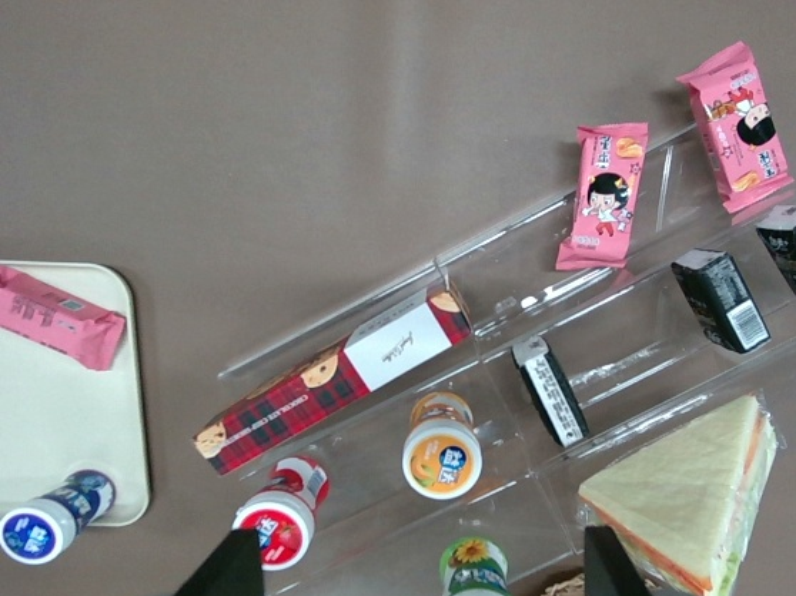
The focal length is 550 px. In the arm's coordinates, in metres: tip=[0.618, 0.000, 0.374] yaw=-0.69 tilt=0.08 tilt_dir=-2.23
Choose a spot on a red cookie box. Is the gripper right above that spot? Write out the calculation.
Red cookie box: at (337, 374)
Where the gripper would land: (450, 340)
Gap right in the picture: about -0.088 m
Gap up in the picture: about -0.024 m
Picture right, in the arm's axes = (cos(yaw), sin(yaw)) = (cos(-0.69), sin(-0.69)) = (0.771, -0.637)
Picture up, in the arm's axes = (-sin(yaw), cos(yaw)) = (0.637, 0.771)
Move = gap right * picture right + gap up * picture up = -0.088 * (0.771, -0.637) + (-0.024) * (0.637, 0.771) = (-0.083, 0.038) m
Goal = tip + move = (0.618, 0.000) + (-0.083, 0.038) = (0.535, 0.038) m
Length of the move = sqrt((-0.083)^2 + 0.038^2) = 0.091 m
Lined up (within 0.02 m)? 0.091 >= 0.02, so no
